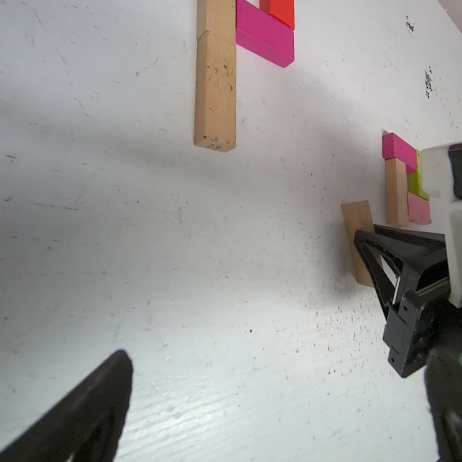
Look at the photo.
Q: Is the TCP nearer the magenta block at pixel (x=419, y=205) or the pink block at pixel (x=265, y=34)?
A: The pink block.
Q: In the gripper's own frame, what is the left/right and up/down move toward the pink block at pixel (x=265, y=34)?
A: Left by 0.9 cm, then up by 8.5 cm.
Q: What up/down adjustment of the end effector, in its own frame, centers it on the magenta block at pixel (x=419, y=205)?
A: Down by 9.6 cm.
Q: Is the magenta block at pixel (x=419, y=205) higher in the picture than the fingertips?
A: Yes.
